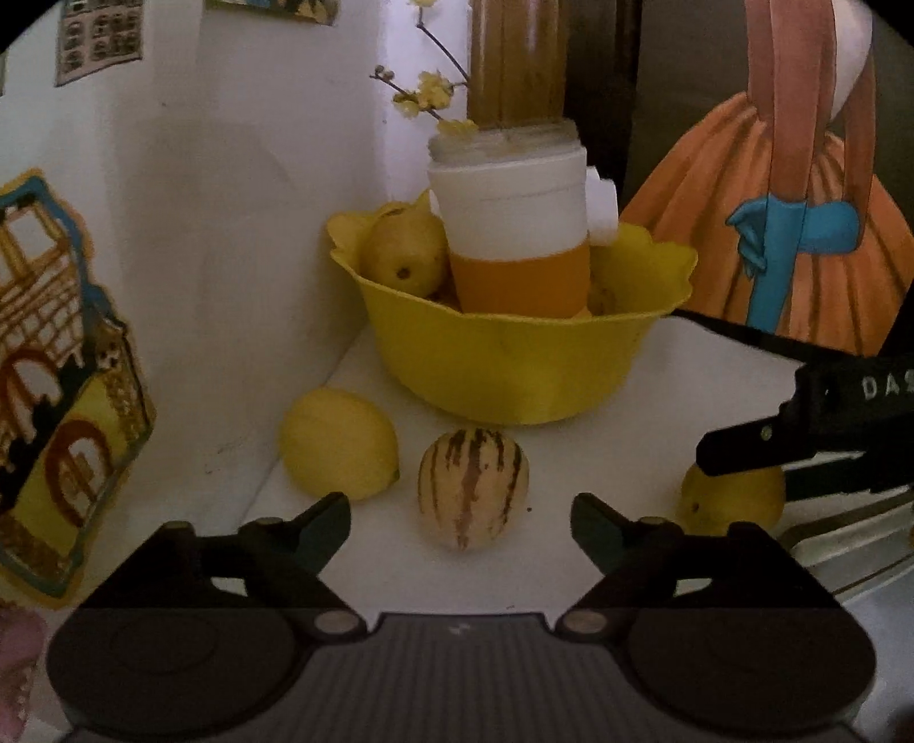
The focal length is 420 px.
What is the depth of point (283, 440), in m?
0.19
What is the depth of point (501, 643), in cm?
5.5
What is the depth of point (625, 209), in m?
0.50
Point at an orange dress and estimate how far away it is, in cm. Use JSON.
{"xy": [766, 140], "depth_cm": 37.5}
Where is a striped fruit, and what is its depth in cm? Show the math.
Location: (474, 473)
Edge pixels: (473, 429), (473, 548)
Span in pixels = 548 - 429 = 119 px
True span ≈ 5.1 cm
Distance from the camera = focal length * true span / span in pixels = 420 * 5.1 / 119 = 18.0 cm
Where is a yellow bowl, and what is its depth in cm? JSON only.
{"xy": [506, 370], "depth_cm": 19.5}
